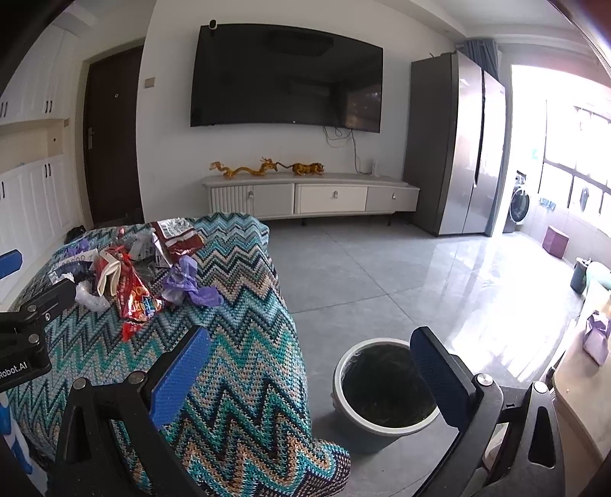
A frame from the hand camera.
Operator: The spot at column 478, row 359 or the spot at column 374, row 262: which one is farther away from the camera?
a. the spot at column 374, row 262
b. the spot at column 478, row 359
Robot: a
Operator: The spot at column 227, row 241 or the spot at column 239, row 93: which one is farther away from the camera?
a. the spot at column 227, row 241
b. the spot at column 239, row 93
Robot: b
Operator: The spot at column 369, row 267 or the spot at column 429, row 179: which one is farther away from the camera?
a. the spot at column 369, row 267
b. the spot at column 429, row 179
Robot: b
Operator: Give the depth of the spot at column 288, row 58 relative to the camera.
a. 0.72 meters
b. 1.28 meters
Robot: b
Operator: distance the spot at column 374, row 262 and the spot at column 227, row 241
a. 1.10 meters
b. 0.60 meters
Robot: a
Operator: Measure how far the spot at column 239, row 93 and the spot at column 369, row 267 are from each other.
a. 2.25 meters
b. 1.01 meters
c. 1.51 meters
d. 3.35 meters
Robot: c
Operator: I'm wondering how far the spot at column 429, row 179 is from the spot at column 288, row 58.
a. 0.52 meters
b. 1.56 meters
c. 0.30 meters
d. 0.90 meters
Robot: b
